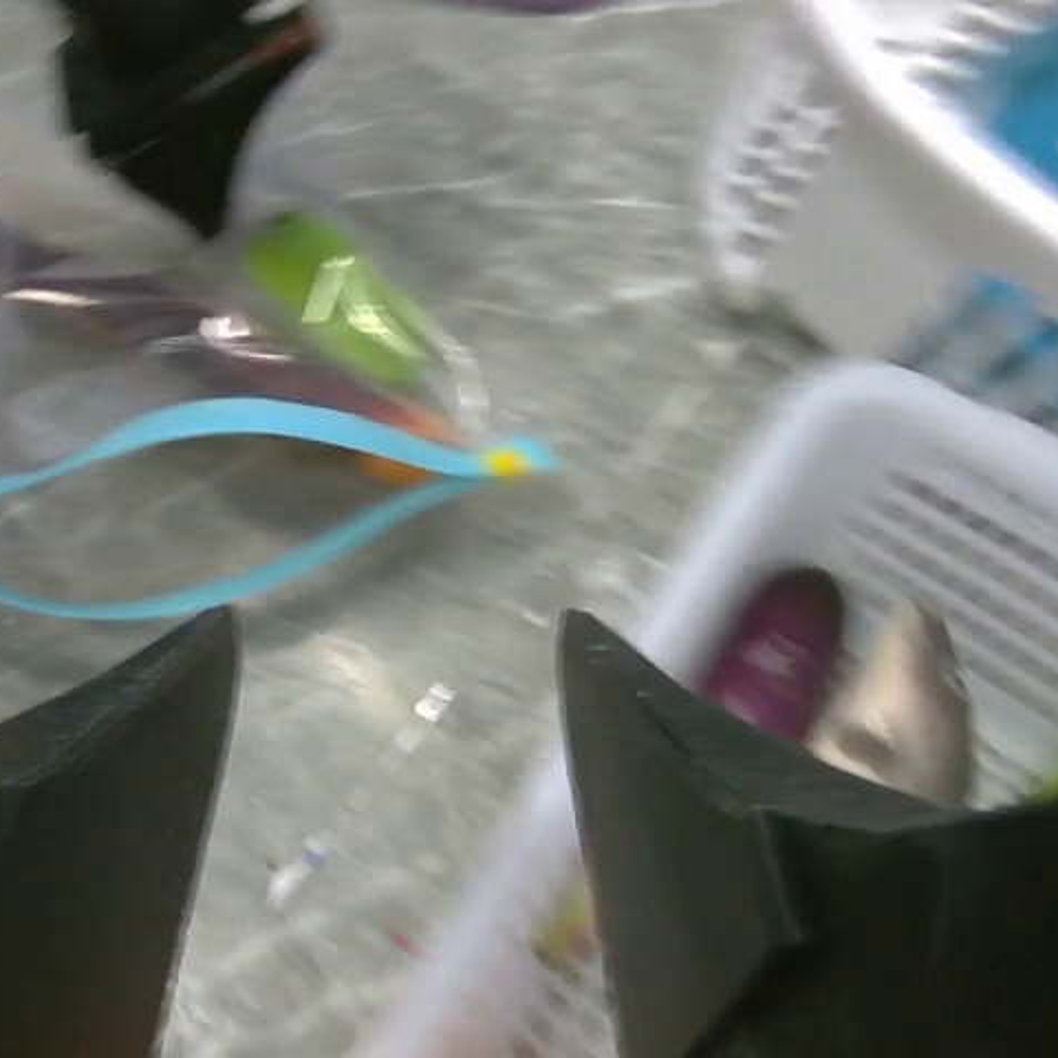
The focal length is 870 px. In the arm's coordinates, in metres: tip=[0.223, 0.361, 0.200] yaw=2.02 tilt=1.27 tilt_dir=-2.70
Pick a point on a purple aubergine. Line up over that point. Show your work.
Purple aubergine: at (785, 651)
Where the gripper would land: (398, 771)
Gap right in the image: about 0.135 m
Gap up in the image: about 0.037 m
Image right, in the arm's axes = (cos(yaw), sin(yaw)) = (cos(2.02), sin(2.02)) = (-0.434, 0.901)
Image up, in the arm's axes = (-sin(yaw), cos(yaw)) = (-0.901, -0.434)
Move = gap right * image right + gap up * image up = 0.135 * (-0.434, 0.901) + 0.037 * (-0.901, -0.434) = (-0.092, 0.106) m
Goal = tip + move = (0.223, 0.361) + (-0.092, 0.106) = (0.131, 0.467) m
Distance to move = sqrt((-0.092)^2 + 0.106^2) = 0.140 m
Lined up to begin with (within 0.02 m)? 0.140 >= 0.02, so no
